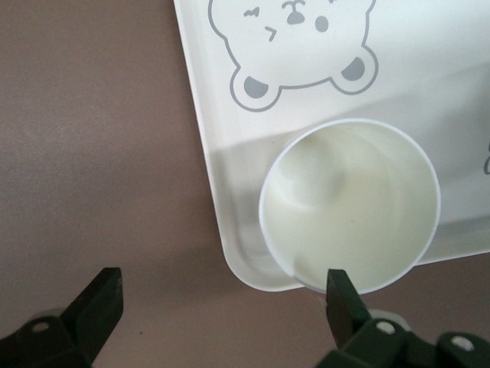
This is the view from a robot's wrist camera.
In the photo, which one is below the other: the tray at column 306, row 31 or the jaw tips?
The jaw tips.

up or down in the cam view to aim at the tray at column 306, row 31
Up.

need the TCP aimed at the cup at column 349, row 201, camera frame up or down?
Up.

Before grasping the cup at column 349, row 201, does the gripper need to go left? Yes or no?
No.

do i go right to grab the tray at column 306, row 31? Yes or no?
Yes.

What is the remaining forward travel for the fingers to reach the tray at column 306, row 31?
62 millimetres.

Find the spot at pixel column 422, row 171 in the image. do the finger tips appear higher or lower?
Lower.

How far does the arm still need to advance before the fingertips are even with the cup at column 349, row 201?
57 millimetres.

